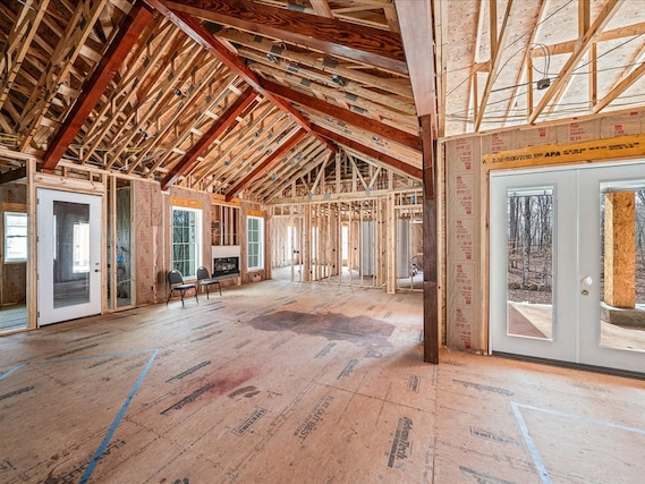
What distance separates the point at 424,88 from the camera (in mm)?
2240

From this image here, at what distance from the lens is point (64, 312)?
16.5ft

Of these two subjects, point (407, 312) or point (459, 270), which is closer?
point (459, 270)

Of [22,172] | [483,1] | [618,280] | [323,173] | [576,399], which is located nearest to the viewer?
[483,1]

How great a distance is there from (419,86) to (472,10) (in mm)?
737

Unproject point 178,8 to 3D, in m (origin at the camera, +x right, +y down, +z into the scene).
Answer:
(-1.75, -2.85, 3.24)

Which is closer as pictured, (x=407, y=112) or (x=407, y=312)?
(x=407, y=112)

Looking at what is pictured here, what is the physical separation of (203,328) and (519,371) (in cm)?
459

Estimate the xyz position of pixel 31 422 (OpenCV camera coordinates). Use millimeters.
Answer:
(-2451, 1519, 2266)

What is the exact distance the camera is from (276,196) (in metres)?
10.0

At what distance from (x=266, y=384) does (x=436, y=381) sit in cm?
181

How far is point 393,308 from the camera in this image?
5784 millimetres

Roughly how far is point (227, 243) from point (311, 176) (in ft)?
12.4

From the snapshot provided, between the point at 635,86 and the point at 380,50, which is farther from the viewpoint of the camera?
the point at 635,86

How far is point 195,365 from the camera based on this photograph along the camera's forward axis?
3211 millimetres

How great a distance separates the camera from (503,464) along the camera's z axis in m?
1.75

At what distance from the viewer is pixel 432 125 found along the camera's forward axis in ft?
9.54

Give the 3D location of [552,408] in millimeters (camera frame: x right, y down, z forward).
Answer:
(2073, 1496, 2311)

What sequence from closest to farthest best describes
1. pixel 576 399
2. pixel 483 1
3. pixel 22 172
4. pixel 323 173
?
pixel 483 1, pixel 576 399, pixel 22 172, pixel 323 173

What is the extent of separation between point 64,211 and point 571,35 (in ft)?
26.1

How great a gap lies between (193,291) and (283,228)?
7.25 m

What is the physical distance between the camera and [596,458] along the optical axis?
5.85 ft

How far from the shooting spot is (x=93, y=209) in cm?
547
